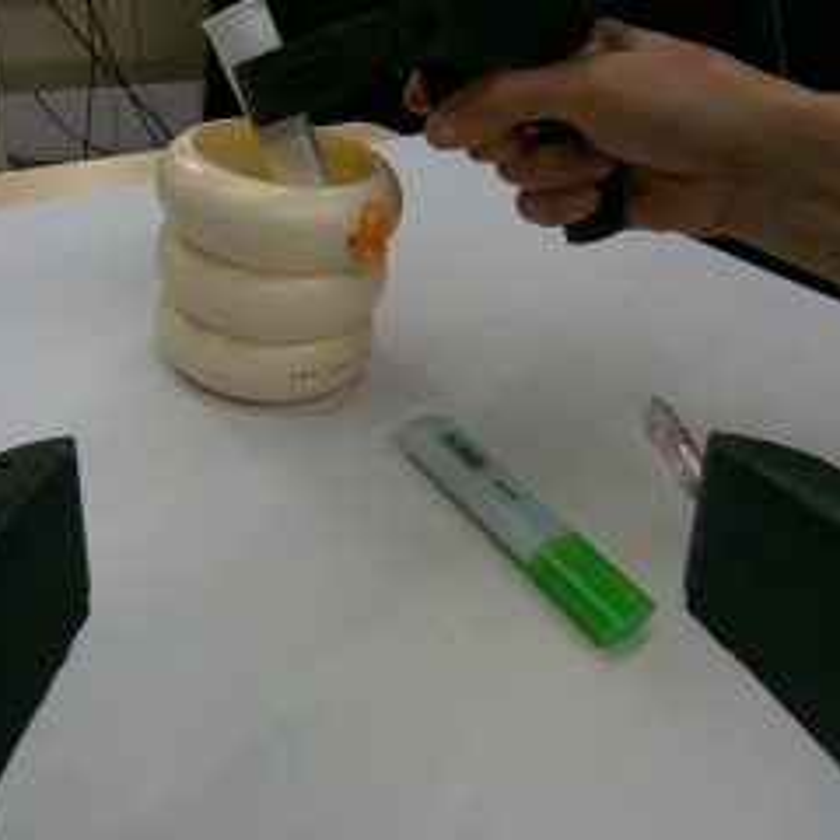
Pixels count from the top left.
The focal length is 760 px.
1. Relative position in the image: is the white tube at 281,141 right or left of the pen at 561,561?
left
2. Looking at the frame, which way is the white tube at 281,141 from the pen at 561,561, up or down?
up
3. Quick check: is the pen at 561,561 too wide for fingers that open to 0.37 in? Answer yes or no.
yes
